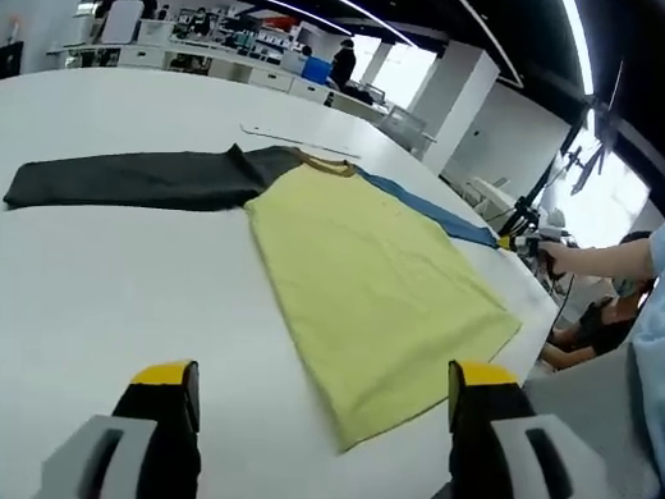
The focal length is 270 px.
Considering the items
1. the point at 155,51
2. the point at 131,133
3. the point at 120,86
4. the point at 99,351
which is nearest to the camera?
the point at 99,351

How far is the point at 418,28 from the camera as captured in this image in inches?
148.95

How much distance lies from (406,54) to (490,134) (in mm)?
2651

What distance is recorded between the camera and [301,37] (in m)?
4.015

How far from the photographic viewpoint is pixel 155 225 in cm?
20.4

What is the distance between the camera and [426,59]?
4.455 metres

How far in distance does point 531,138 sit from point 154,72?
17.654 ft

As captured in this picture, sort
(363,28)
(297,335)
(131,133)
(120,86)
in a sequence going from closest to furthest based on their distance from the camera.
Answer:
(297,335), (131,133), (120,86), (363,28)

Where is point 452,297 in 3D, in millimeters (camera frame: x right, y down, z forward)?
(158, 63, 327)

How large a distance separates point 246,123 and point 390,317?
1.539ft

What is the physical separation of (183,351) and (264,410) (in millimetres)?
62

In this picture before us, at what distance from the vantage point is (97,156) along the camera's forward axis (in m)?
0.225

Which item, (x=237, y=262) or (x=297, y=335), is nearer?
(x=297, y=335)

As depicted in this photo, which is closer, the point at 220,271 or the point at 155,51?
the point at 220,271

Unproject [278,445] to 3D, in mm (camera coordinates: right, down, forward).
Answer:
(-30, 115, 125)

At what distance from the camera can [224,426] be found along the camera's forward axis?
0.120 m

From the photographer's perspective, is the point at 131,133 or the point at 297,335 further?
the point at 131,133

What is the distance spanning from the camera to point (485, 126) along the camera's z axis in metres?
4.273

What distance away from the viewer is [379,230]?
372 millimetres

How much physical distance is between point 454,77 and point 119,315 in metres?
4.924

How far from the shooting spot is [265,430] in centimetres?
12.9

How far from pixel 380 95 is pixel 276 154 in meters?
4.585

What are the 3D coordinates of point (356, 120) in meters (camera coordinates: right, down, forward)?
(0.109, -0.568, 1.097)
